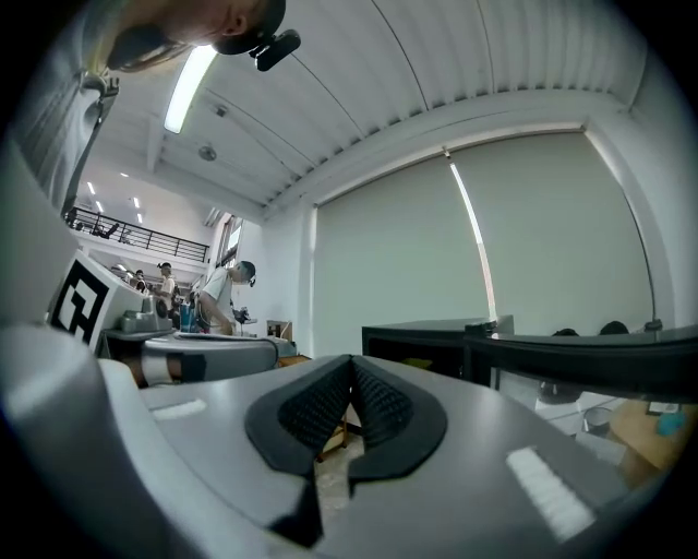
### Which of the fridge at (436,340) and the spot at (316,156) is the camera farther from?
The spot at (316,156)

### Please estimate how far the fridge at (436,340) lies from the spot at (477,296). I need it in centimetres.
105 cm

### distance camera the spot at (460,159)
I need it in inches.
46 in

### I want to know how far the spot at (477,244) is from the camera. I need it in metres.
1.07 m

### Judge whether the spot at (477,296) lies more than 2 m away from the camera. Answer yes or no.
No

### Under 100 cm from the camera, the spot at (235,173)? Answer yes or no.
No

